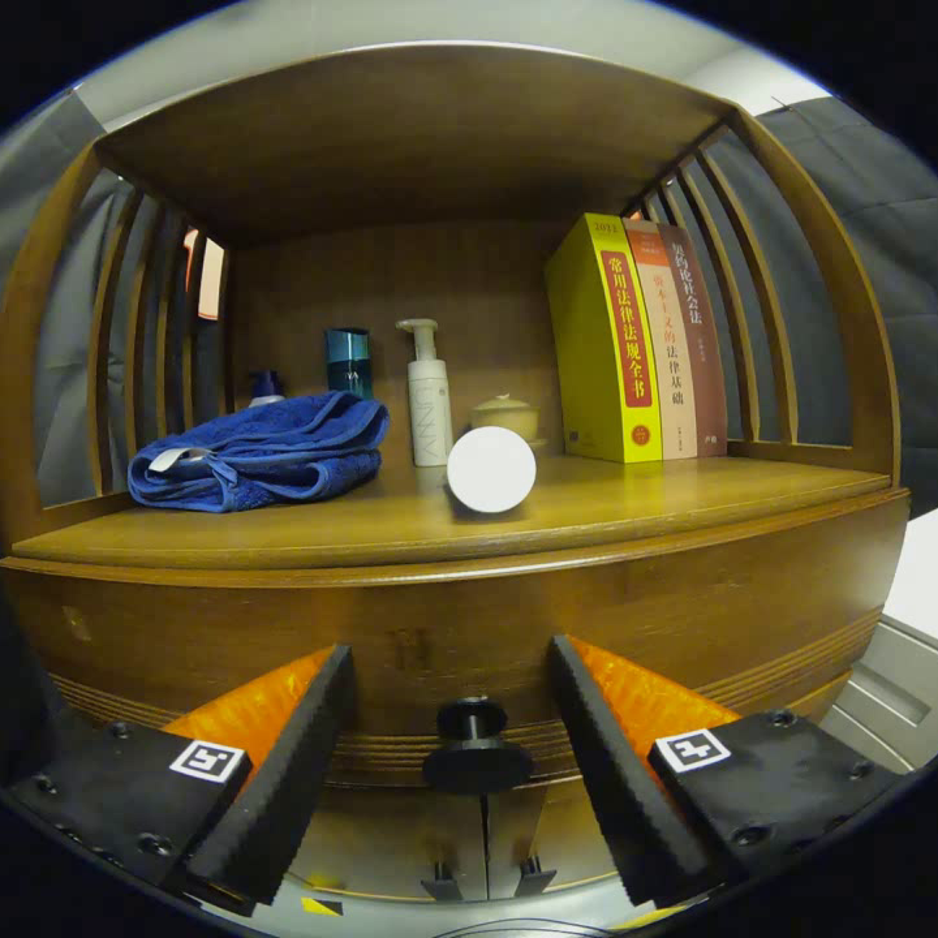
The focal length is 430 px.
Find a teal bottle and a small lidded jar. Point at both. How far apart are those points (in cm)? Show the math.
Teal bottle: pixel (348, 361), depth ≈ 49.6 cm
Small lidded jar: pixel (504, 414), depth ≈ 48.3 cm
Difference across the image ≈ 20.5 cm
Depth difference = 49.6 - 48.3 = 1.3 cm
Straight-line distance = √(difference across the image² + depth difference²) = √(20.5² + 1.3²) = 20.5 cm
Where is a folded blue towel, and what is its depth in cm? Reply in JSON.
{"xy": [261, 454], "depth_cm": 28.3}
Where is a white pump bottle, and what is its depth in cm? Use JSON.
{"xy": [427, 397], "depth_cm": 51.4}
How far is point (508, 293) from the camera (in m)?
0.534
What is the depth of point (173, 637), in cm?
15.4
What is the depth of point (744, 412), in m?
0.344
